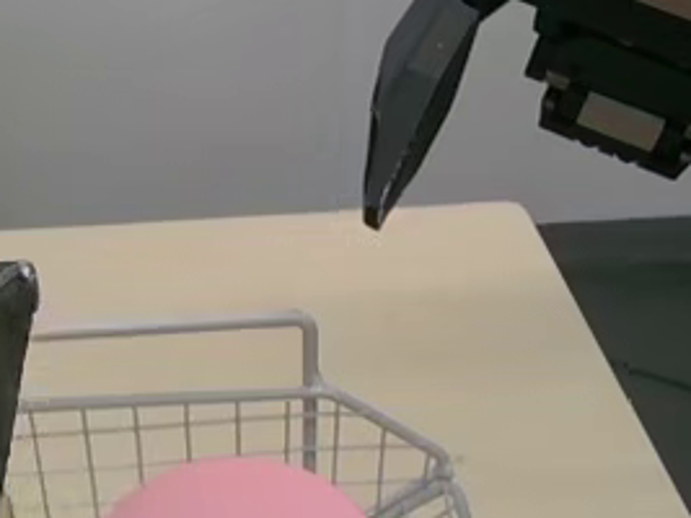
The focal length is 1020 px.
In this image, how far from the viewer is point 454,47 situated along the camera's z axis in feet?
0.674

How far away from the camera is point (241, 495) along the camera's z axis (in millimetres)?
116

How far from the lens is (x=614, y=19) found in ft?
0.712

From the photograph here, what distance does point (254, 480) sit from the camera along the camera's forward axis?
4.65 inches

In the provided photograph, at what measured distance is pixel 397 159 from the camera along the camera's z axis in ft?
0.664

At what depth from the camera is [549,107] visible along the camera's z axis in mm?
244

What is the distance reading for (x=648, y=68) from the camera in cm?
22.8

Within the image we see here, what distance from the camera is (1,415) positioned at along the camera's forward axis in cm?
8.9
